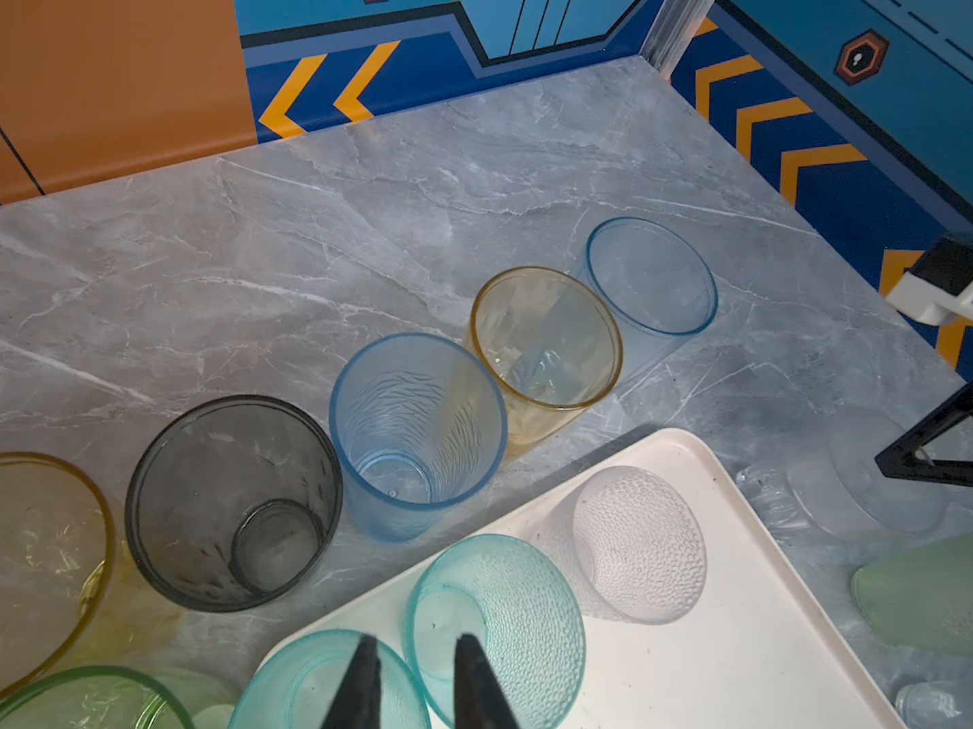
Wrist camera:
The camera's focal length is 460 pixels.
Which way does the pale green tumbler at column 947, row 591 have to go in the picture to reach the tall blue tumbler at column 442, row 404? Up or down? Up.
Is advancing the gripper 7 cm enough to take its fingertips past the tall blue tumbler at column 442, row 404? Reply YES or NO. NO.
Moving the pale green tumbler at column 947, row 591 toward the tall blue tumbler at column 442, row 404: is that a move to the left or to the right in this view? Left.
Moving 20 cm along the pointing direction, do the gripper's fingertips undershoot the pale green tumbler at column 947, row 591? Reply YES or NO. NO.
